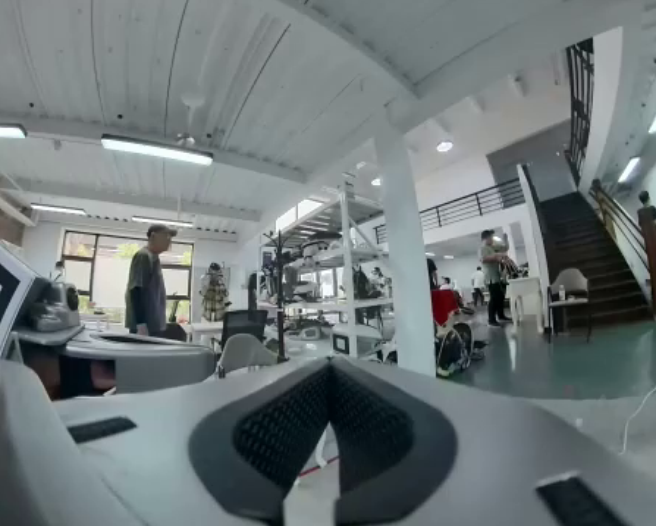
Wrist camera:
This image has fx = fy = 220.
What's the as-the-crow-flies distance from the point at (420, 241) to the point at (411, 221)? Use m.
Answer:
0.18 meters
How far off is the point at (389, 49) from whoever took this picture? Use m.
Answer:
1.13 meters
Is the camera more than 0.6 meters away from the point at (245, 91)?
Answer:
yes
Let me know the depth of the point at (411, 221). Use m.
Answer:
1.65 meters
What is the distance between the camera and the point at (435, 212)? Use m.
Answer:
6.32 meters
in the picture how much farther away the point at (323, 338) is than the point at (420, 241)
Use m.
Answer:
0.43 meters
